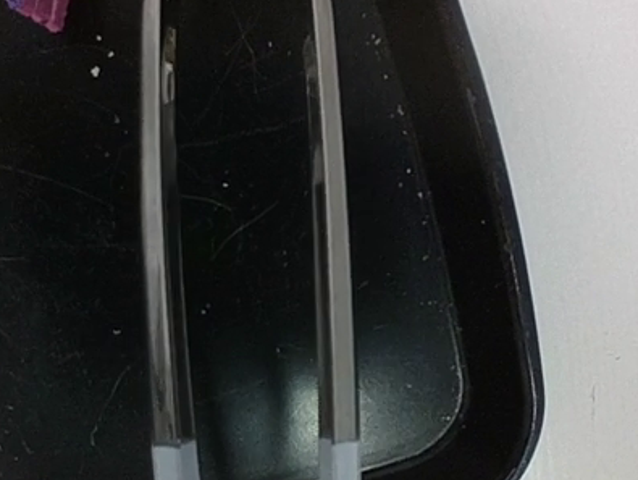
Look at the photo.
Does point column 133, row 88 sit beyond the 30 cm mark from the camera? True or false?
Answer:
false
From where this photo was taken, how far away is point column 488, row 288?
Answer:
About 14.2 cm.
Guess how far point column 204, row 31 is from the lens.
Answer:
Around 14.3 cm.
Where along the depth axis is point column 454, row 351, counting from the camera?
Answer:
15.9 cm from the camera.
